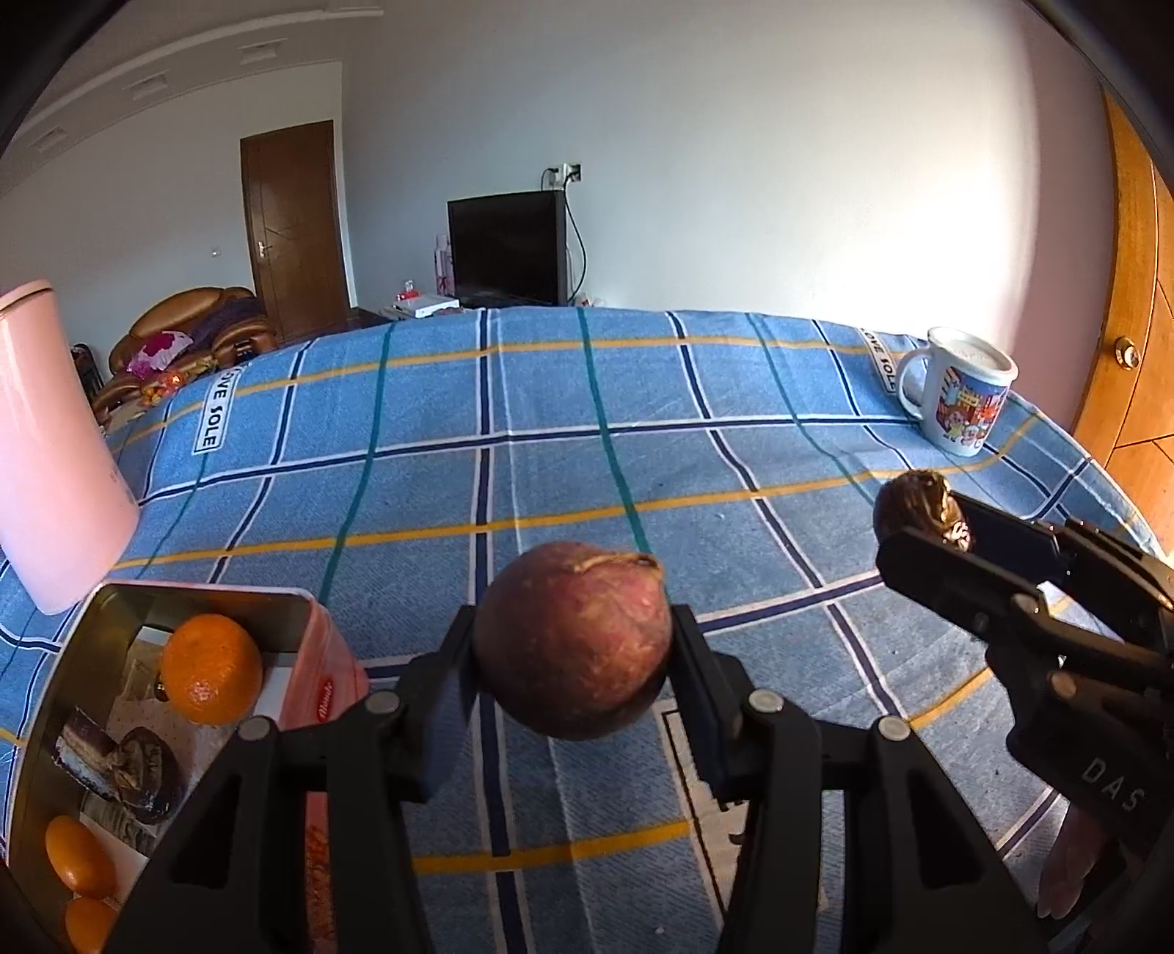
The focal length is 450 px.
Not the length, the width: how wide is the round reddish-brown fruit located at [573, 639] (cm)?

The real width of the round reddish-brown fruit located at [573, 639] is roughly 4.4 cm.

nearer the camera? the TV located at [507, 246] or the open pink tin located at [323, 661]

Between the open pink tin located at [323, 661] and the TV located at [507, 246], the nearer to the camera turns out to be the open pink tin.

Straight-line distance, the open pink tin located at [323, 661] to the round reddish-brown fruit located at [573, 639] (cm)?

The distance from the open pink tin located at [323, 661] to the round reddish-brown fruit located at [573, 639] is 9.0 cm.

